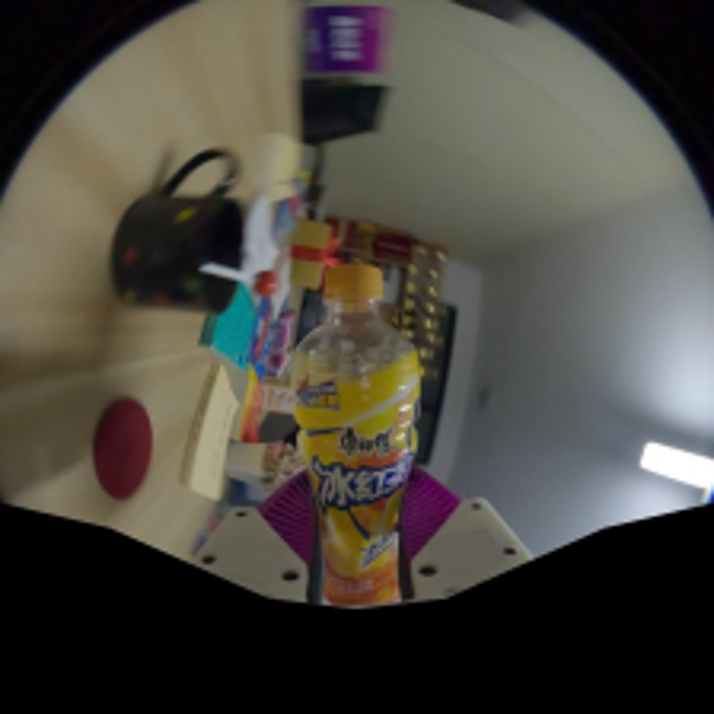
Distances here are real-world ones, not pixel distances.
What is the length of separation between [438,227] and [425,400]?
7.426 ft

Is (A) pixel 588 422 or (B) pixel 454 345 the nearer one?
(A) pixel 588 422

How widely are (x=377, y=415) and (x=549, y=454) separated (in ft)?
9.21

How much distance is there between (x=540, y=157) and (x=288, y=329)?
6.819 feet

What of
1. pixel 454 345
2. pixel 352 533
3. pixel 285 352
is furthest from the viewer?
pixel 454 345

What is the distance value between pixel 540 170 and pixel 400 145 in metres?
1.12

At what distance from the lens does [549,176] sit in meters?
1.40

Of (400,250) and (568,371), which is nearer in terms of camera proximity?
(568,371)

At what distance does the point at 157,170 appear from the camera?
136 mm

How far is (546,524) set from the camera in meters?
1.75

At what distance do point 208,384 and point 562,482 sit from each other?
2703 millimetres

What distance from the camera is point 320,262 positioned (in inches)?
31.71

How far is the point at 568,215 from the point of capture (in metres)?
1.75

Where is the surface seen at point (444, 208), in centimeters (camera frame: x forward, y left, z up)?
(247.0, -89.1, 149.5)

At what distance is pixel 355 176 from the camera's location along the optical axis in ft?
7.32

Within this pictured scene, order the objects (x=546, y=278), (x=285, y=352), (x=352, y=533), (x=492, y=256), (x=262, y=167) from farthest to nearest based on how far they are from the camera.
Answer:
1. (x=492, y=256)
2. (x=546, y=278)
3. (x=285, y=352)
4. (x=262, y=167)
5. (x=352, y=533)

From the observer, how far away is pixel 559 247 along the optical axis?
2131 millimetres

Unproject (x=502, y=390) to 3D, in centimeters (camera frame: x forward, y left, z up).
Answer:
(303.8, -174.7, -42.3)

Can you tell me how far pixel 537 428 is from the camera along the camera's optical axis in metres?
2.32

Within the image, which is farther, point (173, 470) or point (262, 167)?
point (262, 167)

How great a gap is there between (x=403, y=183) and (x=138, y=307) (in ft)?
8.62

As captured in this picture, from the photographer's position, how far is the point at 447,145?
1.52 meters

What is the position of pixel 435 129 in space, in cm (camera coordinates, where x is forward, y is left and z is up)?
(138.1, -53.8, 156.4)
